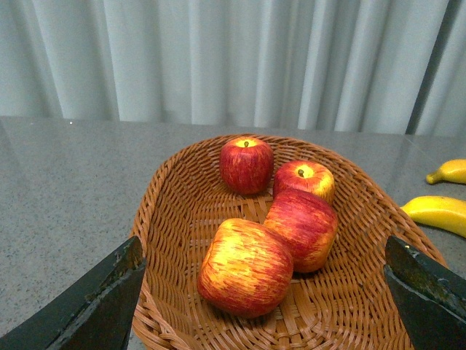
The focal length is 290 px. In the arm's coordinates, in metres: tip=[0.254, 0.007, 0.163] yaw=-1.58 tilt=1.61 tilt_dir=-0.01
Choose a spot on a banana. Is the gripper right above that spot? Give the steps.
Banana: at (440, 211)
Going straight down, the gripper lands: below the image
Error right in the image ≈ 0.240 m
Error up in the image ≈ 0.202 m
Image right, in the arm's axes = (cos(yaw), sin(yaw)) = (cos(-1.58), sin(-1.58)) = (-0.009, -1.000)
Image up, in the arm's axes = (-sin(yaw), cos(yaw)) = (1.000, -0.009)
Move = error right × image right + error up × image up = 0.240 × (-0.009, -1.000) + 0.202 × (1.000, -0.009) = (0.200, -0.242) m
New position = tip + move = (0.254, 0.007) + (0.200, -0.242) = (0.454, -0.235) m
Length of the move = √(0.200² + (-0.242)²) = 0.314 m
Lined up (within 0.02 m)? 0.314 ≥ 0.02, so no
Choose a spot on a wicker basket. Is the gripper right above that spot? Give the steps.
Wicker basket: at (338, 306)
Going straight down, the gripper lands: below the image
Error right in the image ≈ 0.083 m
Error up in the image ≈ 0.082 m
Image right, in the arm's axes = (cos(yaw), sin(yaw)) = (cos(-1.58), sin(-1.58)) = (-0.009, -1.000)
Image up, in the arm's axes = (-sin(yaw), cos(yaw)) = (1.000, -0.009)
Move = error right × image right + error up × image up = 0.083 × (-0.009, -1.000) + 0.082 × (1.000, -0.009) = (0.081, -0.084) m
New position = tip + move = (0.254, 0.007) + (0.081, -0.084) = (0.335, -0.077) m
Length of the move = √(0.081² + (-0.084)²) = 0.117 m
Lined up (within 0.02 m)? 0.117 ≥ 0.02, so no
